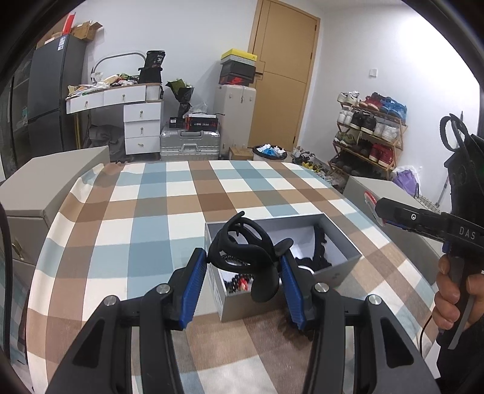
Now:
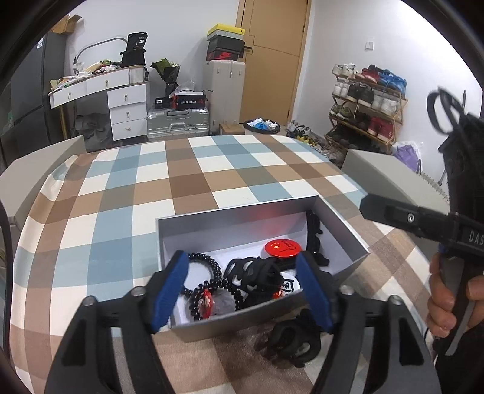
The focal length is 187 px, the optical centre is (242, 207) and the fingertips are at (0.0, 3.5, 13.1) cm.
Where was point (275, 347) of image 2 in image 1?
[292, 327]
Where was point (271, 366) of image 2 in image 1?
[291, 342]
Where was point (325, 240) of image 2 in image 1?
[329, 248]
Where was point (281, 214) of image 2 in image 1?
[293, 227]
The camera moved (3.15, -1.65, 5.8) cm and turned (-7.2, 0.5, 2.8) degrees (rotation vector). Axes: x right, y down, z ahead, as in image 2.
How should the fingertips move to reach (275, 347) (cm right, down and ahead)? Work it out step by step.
Match in image 1: (292, 327)
Lens distortion: too large to triangulate
Depth ≈ 11.5 cm
Right of the camera ≈ 2.6 cm
Down from the camera ≈ 11.0 cm
From the fingertips = (right, down, depth) - fingertips = (2.6, 11.0, 11.5) - (0.0, 3.5, 13.1) = (2.6, 7.5, -1.6) cm
If I closed now, would that point be between the fingertips? no
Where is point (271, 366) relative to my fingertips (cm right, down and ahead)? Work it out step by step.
Match in image 1: (291, 342)
Lens distortion: too large to triangulate
Depth ≈ 11.7 cm
Right of the camera ≈ 2.6 cm
Down from the camera ≈ 13.8 cm
From the fingertips = (right, down, depth) - fingertips = (2.6, 13.8, 11.7) - (0.0, 3.5, 13.1) = (2.6, 10.3, -1.4) cm
If I closed now, would that point be between the fingertips? no
